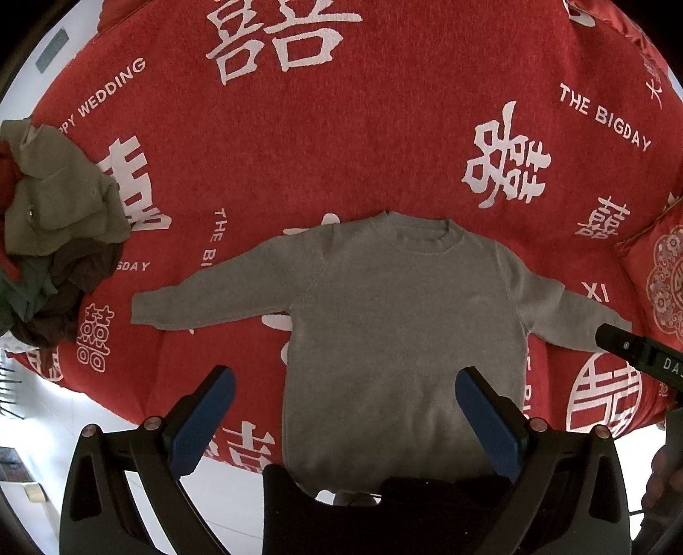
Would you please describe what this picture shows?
A grey long-sleeved sweater is laid out flat on a red cover with white wedding-themed lettering, with a heap of clothes to the left and dark gripper jaws with blue pads in the foreground.
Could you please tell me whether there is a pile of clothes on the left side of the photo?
Yes, there is a pile of clothes on the left side.
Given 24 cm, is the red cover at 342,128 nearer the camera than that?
nope
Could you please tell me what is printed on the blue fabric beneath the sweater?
The fabric is red, with white Chinese characters and English words.
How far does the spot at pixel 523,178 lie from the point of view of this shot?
38.3 cm
